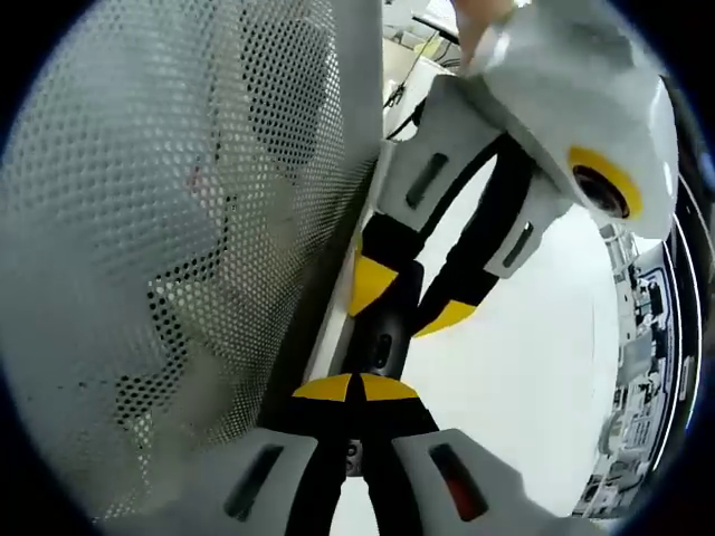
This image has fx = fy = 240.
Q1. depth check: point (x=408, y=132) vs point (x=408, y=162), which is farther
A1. It's point (x=408, y=132).

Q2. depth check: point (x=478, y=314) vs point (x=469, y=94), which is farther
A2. It's point (x=478, y=314).

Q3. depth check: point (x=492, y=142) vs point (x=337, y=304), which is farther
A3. It's point (x=337, y=304).

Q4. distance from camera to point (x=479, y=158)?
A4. Depth: 8.1 centimeters.

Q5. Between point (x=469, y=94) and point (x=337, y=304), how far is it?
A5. Roughly 13.5 centimeters in a straight line.

